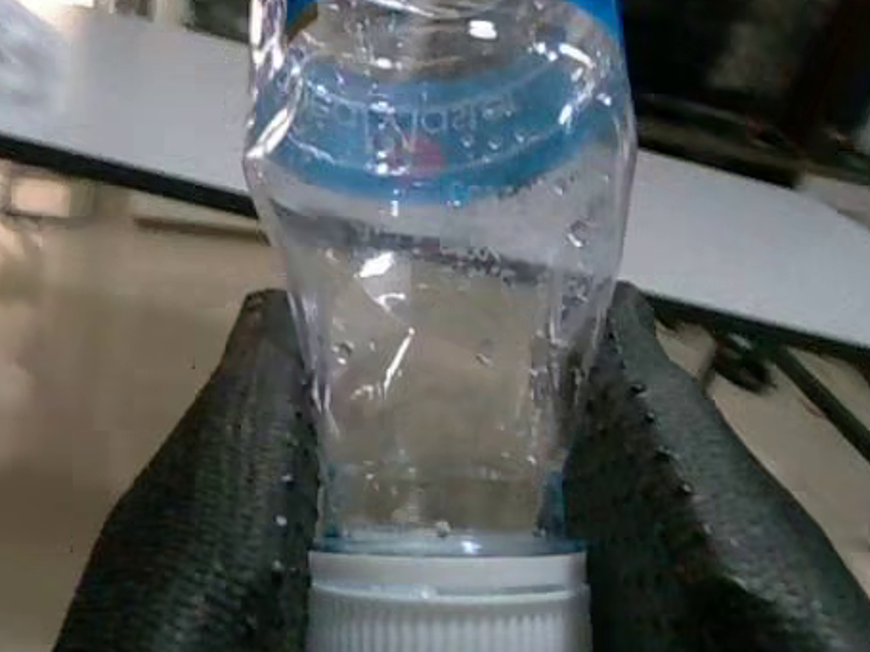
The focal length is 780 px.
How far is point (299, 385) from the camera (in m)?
0.07
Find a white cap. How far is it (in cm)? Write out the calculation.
Position in the image: (419, 639)
Endpoints: (308, 638), (589, 638)
Apparent size = 589 - 308 = 281 px
Actual size ≈ 2.5 cm
Distance = focal length × actual size / apparent size = 780 × 2.5 / 281 = 6.9 cm
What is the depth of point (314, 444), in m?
0.07
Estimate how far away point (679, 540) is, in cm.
6.1
